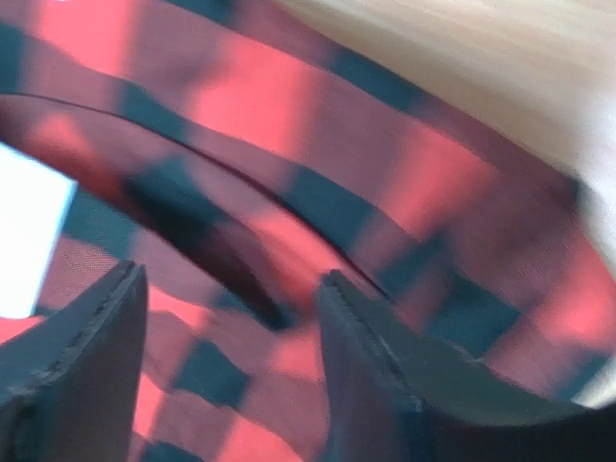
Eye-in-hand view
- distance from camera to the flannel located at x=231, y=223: 27 centimeters
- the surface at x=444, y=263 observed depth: 25 centimeters
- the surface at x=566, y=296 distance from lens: 25 centimeters
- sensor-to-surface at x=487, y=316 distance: 26 centimeters
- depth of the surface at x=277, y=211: 26 centimeters
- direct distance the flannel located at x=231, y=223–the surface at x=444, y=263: 9 centimeters
